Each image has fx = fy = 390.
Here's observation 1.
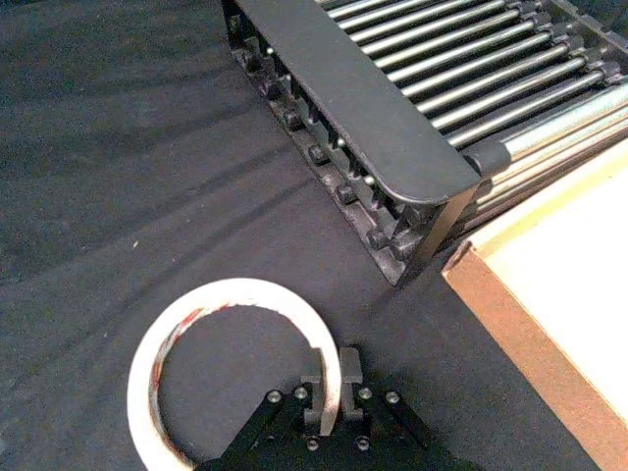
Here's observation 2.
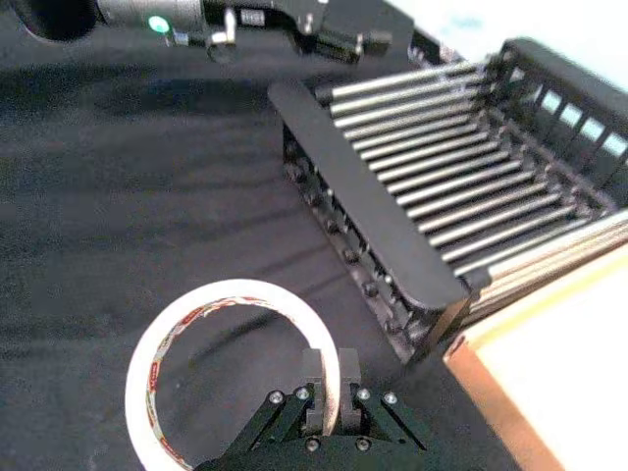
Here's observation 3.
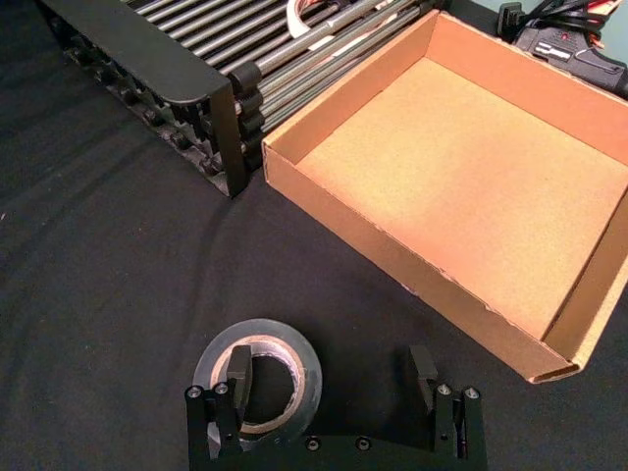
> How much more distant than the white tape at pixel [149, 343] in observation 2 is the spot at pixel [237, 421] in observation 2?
Around 0.05 m.
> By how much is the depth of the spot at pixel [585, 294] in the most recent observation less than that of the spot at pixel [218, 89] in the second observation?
0.25 m.
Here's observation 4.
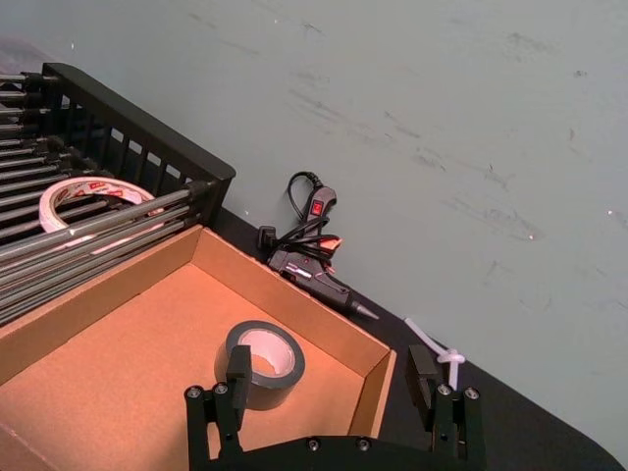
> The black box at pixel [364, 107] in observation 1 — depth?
Around 0.14 m.
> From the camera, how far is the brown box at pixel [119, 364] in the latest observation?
Around 0.24 m.
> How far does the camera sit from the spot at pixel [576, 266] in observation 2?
Around 0.26 m.
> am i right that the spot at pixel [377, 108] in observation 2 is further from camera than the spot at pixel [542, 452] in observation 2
Yes.
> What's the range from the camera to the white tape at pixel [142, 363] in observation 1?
Around 0.18 m.
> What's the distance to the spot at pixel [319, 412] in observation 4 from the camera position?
Around 0.28 m.
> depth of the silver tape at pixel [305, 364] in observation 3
Around 0.19 m.
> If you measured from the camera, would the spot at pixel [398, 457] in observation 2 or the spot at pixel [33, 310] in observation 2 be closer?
The spot at pixel [398, 457] in observation 2.
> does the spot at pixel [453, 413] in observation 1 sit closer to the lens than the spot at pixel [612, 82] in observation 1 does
Yes.
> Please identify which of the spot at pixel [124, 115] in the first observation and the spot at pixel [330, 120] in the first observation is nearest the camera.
The spot at pixel [330, 120] in the first observation.
